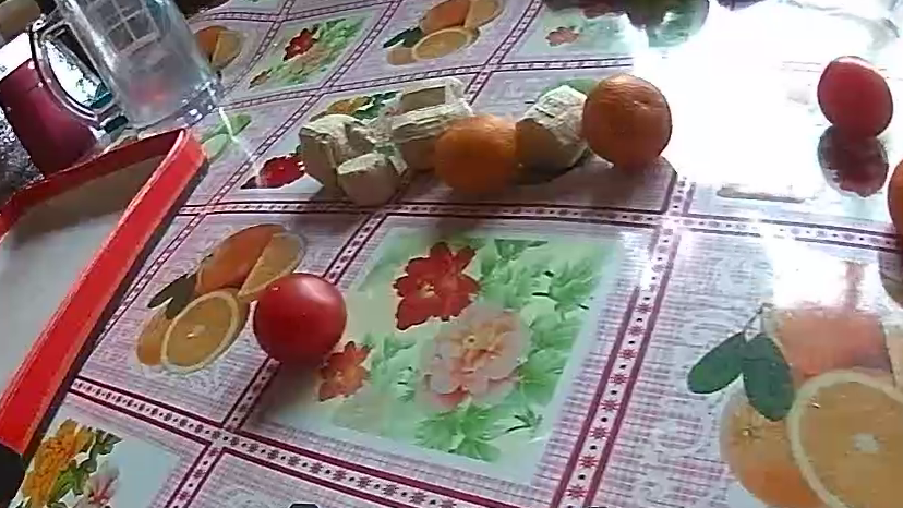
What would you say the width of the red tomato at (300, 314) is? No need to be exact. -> 0.03 m
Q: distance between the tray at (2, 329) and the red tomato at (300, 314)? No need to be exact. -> 0.26 m
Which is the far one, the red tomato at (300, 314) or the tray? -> the tray
